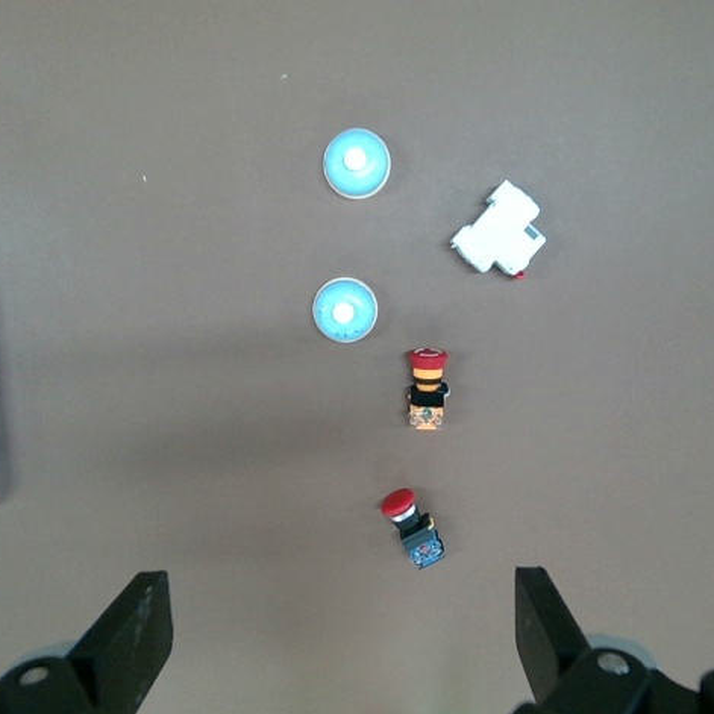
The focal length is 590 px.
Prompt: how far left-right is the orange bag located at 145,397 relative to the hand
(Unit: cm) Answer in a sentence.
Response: I can't find the orange bag in this picture.

Prompt: Is there a white circuit breaker in this image?
Response: yes

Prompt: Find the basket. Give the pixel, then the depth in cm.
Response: No basket in view, so I can't say.

